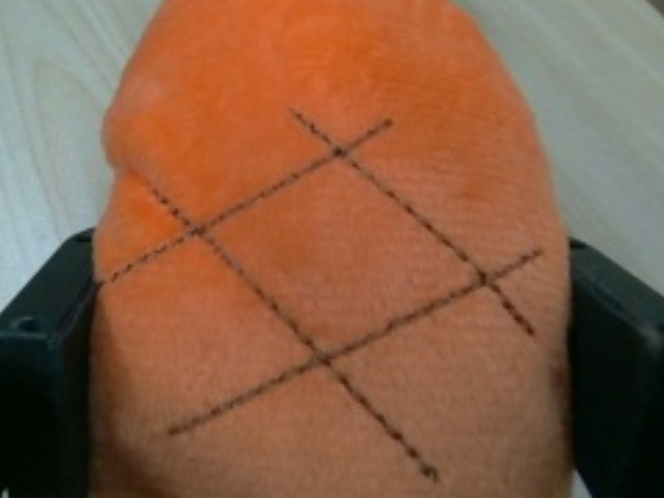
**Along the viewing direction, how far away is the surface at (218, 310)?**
Looks like 6.9 centimetres.

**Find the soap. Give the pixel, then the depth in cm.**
I don't see the soap anywhere in the frame.

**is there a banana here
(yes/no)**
No.

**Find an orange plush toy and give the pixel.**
(326, 287)

